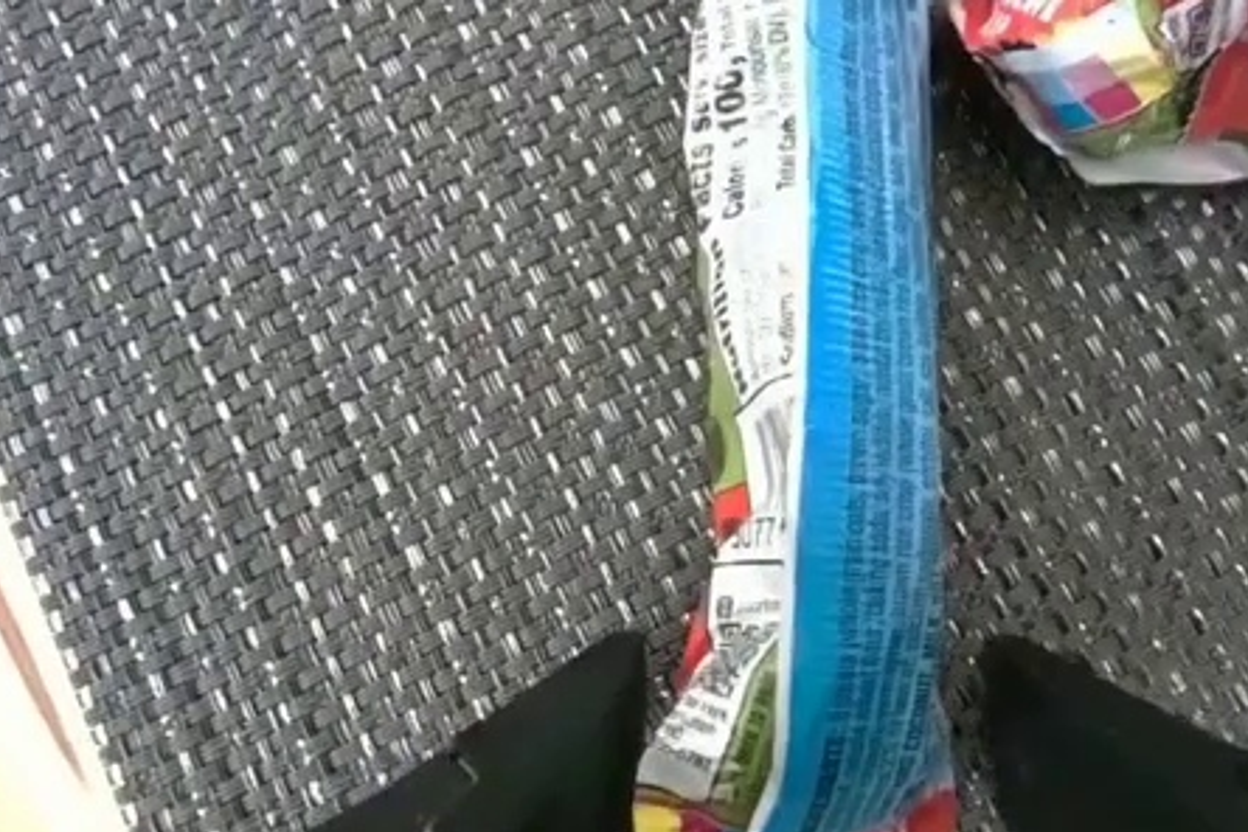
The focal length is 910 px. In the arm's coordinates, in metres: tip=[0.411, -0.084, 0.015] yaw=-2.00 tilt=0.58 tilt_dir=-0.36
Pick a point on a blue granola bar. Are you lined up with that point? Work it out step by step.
Blue granola bar: pixel (839, 423)
Spot straight below the gripper: (817, 673)
Gap right in the picture ~ 0.001 m
Gap up in the picture ~ 0.022 m
Picture right, in the arm's axes = (cos(yaw), sin(yaw)) = (cos(-2.00), sin(-2.00)) = (-0.416, -0.909)
Picture up, in the arm's axes = (-sin(yaw), cos(yaw)) = (0.909, -0.416)
Move = gap right * picture right + gap up * picture up = 0.001 * (-0.416, -0.909) + 0.022 * (0.909, -0.416) = (0.020, -0.010) m
Goal = tip + move = (0.411, -0.084) + (0.020, -0.010) = (0.431, -0.094) m
Distance to move = sqrt(0.020**2 + (-0.010)**2) = 0.022 m
Lined up (within 0.02 m)? 0.022 >= 0.02, so no
